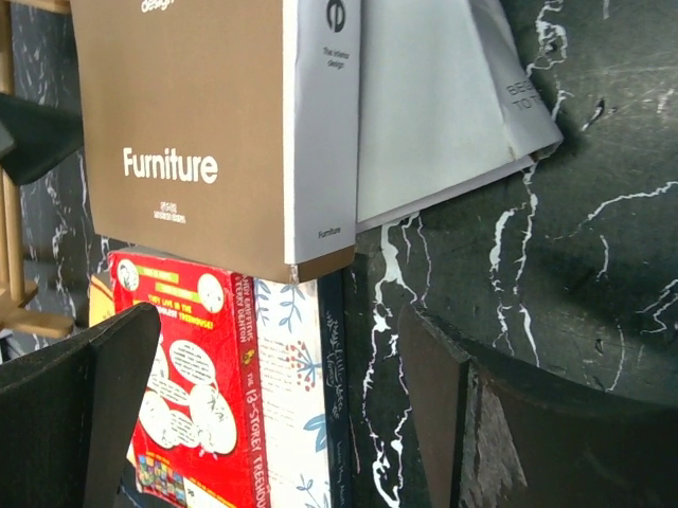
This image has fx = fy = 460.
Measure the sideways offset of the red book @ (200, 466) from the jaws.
6.0 cm to the left
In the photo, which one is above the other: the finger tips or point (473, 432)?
the finger tips
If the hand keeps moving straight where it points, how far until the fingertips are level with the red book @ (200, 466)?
1.1 cm
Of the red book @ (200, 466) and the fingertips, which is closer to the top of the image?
the fingertips
